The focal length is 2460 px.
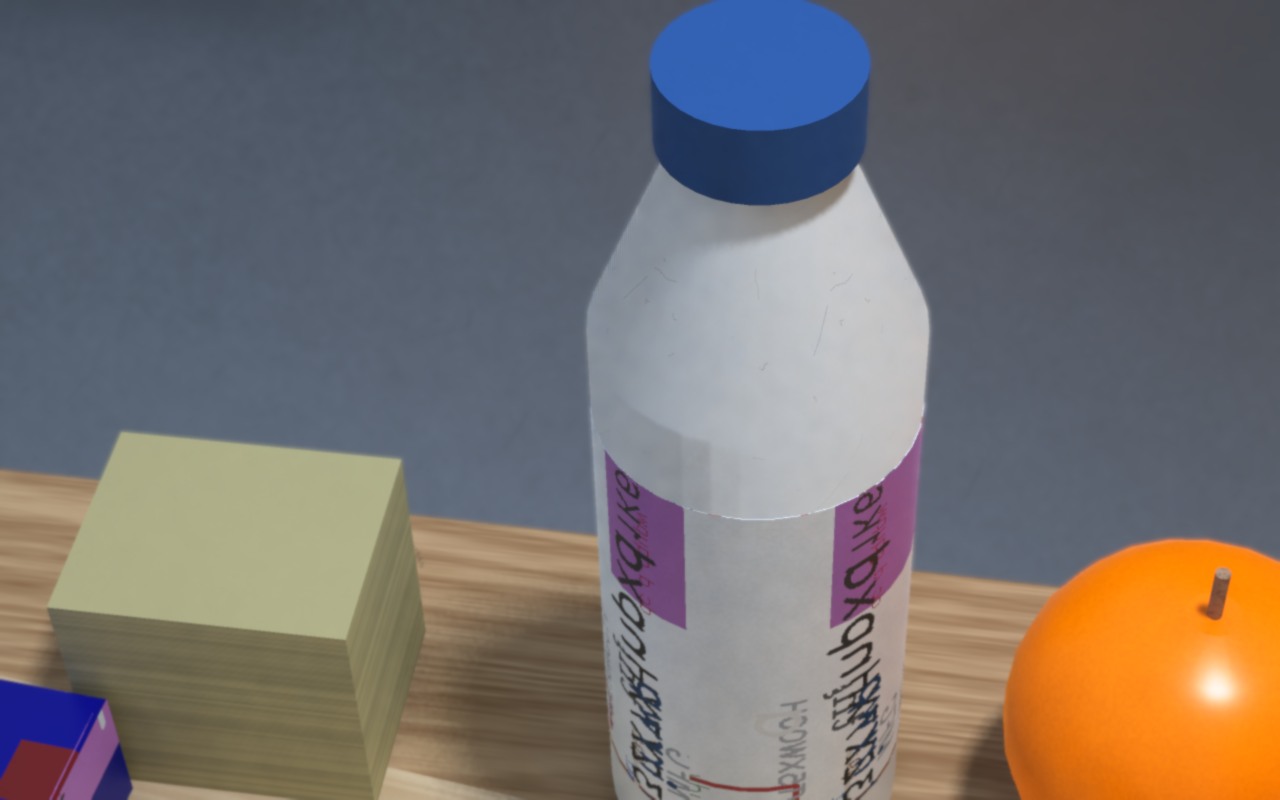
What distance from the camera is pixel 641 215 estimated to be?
0.353 metres

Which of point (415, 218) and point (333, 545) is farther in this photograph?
point (415, 218)

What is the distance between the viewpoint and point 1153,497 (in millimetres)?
1551

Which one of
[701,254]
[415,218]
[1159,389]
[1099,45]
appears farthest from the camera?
[1099,45]

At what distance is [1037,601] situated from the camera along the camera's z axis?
476mm

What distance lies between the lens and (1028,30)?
74.55 inches

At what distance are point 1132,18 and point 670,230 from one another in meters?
1.624

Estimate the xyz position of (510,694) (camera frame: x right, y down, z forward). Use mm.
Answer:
(-24, 56, 464)

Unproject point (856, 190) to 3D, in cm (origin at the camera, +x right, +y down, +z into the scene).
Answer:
(3.0, -2.9, 34.5)

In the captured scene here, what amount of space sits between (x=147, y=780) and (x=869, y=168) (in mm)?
1380

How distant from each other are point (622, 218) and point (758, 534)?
4.581 ft

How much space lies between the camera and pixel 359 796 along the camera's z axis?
0.441 meters

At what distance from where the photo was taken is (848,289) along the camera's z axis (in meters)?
0.346

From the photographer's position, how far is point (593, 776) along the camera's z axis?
17.72 inches

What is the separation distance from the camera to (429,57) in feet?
6.201

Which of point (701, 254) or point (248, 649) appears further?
point (248, 649)

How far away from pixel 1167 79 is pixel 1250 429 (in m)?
0.365
